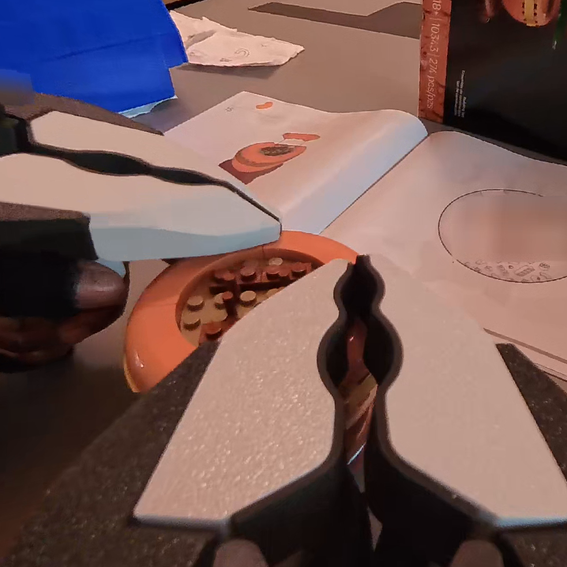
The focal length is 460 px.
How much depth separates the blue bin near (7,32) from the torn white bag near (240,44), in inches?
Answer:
about 6.9 inches
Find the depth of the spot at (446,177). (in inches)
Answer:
about 11.9 inches
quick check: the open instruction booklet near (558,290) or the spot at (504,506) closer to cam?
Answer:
the spot at (504,506)
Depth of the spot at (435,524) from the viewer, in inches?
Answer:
about 2.5 inches
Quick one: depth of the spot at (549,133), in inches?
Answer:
about 11.8 inches
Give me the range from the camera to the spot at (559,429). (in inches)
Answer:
about 2.7 inches
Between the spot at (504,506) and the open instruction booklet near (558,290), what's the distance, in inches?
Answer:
about 7.7 inches
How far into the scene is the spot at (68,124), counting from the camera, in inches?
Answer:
about 7.2 inches
